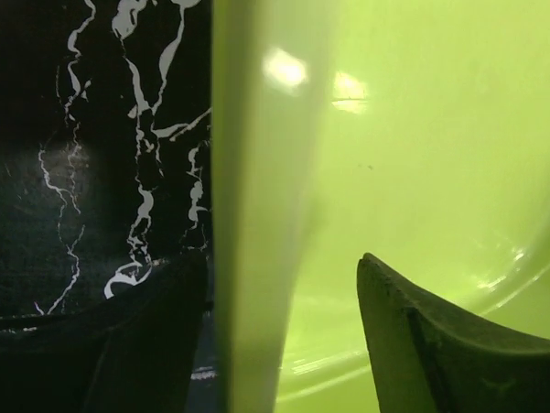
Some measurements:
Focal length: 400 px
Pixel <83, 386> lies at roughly 6.1 cm from the camera.
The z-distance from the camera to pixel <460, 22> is 17.8 cm.
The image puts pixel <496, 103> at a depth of 21.1 cm.
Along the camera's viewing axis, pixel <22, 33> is 19.1 cm out.
